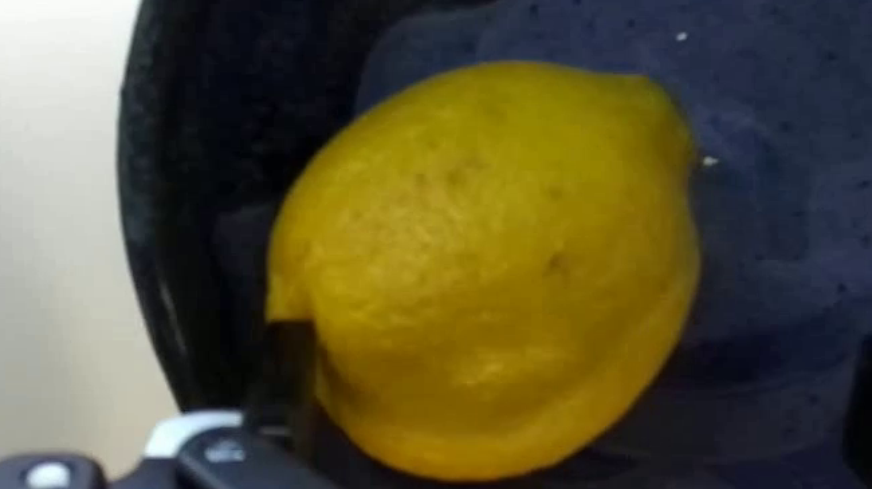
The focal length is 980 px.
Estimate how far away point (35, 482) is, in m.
0.103
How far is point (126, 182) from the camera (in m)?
0.155
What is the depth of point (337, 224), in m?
0.149
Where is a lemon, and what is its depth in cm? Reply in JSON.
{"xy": [487, 239], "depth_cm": 14.5}
